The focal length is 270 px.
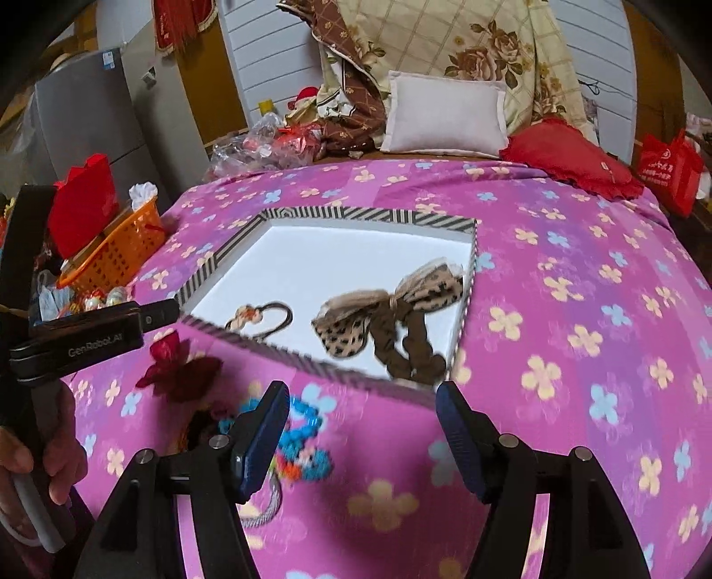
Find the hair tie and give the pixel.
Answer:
[254,316]

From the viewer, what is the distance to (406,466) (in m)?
0.168

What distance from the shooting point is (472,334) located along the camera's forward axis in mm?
233

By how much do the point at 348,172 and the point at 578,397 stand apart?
60.7cm

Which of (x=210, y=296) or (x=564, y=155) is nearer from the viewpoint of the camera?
(x=210, y=296)

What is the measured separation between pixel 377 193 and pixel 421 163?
7.70 inches

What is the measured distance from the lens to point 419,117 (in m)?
0.691

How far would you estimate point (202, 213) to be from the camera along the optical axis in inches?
22.97

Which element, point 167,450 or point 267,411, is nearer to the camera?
point 267,411

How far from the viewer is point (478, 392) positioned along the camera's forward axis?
0.643ft

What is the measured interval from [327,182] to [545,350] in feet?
1.730

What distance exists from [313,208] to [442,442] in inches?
13.43

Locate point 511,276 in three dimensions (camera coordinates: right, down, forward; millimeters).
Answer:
(171, -45, 273)

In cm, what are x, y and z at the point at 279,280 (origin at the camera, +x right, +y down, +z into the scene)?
(-9.8, -4.4, 32.8)

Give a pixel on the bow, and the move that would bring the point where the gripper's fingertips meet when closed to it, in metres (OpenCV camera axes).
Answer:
(401, 307), offset (0.035, -0.044, 0.102)

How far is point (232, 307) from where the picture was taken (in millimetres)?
311

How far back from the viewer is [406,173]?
19.72 inches

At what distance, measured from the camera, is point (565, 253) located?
28.5 cm

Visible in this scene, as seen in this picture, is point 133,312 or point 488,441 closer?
point 488,441
